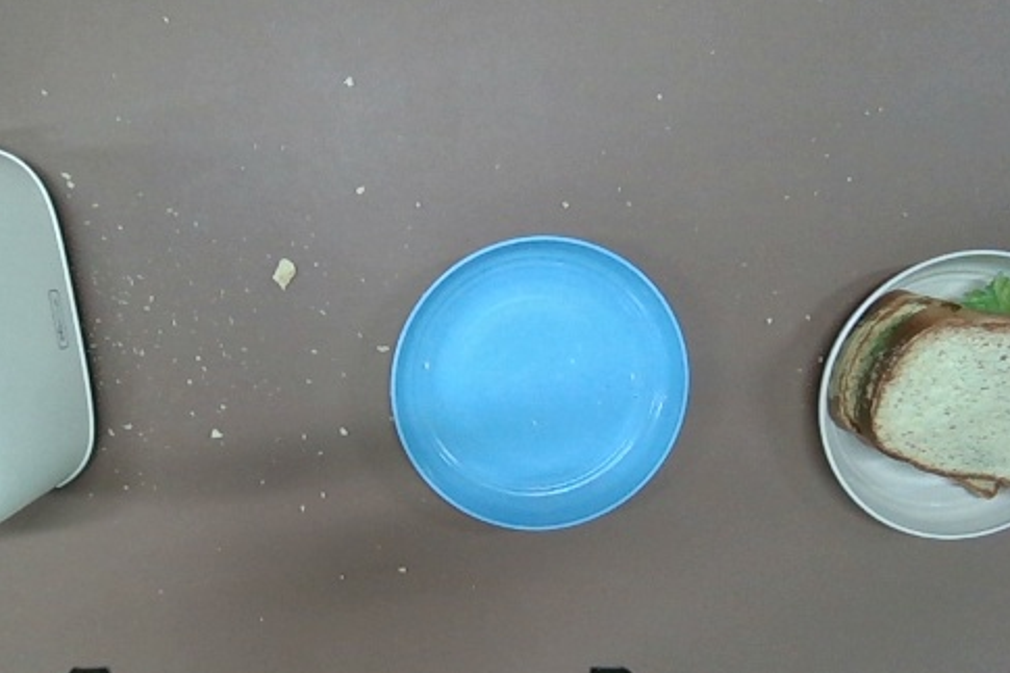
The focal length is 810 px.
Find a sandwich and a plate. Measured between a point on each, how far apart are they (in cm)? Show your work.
Sandwich: pixel (950, 386), depth ~ 51.4 cm
Plate: pixel (538, 392), depth ~ 55.8 cm
Gap across the image ~ 25.9 cm
Depth gap = 55.8 - 51.4 = 4.4 cm
Total distance = sqrt(gap across the image**2 + depth gap**2) = sqrt(25.9**2 + 4.4**2) = 26.3 cm
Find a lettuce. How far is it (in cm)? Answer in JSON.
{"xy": [1002, 296], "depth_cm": 53.7}
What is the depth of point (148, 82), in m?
0.526
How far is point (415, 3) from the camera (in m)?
0.519
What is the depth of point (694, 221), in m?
0.545
